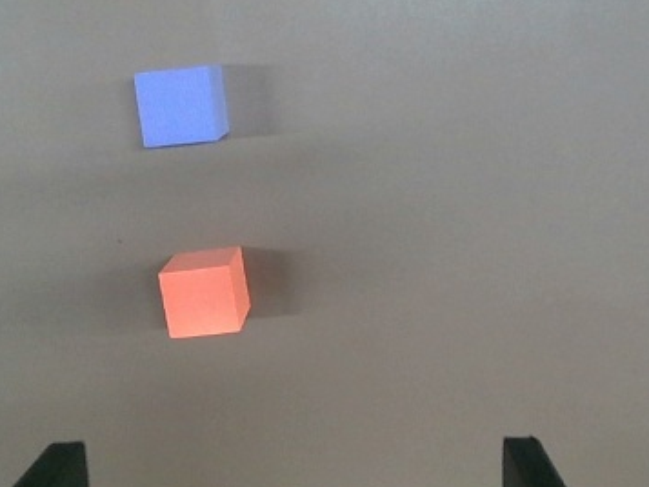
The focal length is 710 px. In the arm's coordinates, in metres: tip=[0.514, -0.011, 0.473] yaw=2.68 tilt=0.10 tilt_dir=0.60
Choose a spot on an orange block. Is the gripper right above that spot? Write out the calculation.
Orange block: at (206, 291)
Spot straight below the gripper: (351, 153)
Error right in the image ~ -0.123 m
Error up in the image ~ -0.108 m
Image right, in the arm's axes = (cos(yaw), sin(yaw)) = (cos(2.68), sin(2.68)) = (-0.895, 0.445)
Image up, in the arm's axes = (-sin(yaw), cos(yaw)) = (-0.445, -0.895)
Move = error right * image right + error up * image up = -0.123 * (-0.895, 0.445) + (-0.108) * (-0.445, -0.895) = (0.158, 0.042) m
New position = tip + move = (0.514, -0.011) + (0.158, 0.042) = (0.672, 0.031) m
Distance to move = sqrt(0.158**2 + 0.042**2) = 0.163 m
Lined up (within 0.02 m)? 0.163 >= 0.02, so no
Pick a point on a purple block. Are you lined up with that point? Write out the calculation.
Purple block: at (179, 108)
Spot straight below the gripper: (351, 153)
Error right in the image ~ -0.135 m
Error up in the image ~ 0.047 m
Image right, in the arm's axes = (cos(yaw), sin(yaw)) = (cos(2.68), sin(2.68)) = (-0.895, 0.445)
Image up, in the arm's axes = (-sin(yaw), cos(yaw)) = (-0.445, -0.895)
Move = error right * image right + error up * image up = -0.135 * (-0.895, 0.445) + 0.047 * (-0.445, -0.895) = (0.100, -0.102) m
New position = tip + move = (0.514, -0.011) + (0.100, -0.102) = (0.614, -0.113) m
Distance to move = sqrt(0.100**2 + (-0.102)**2) = 0.143 m
Lined up (within 0.02 m)? 0.143 >= 0.02, so no
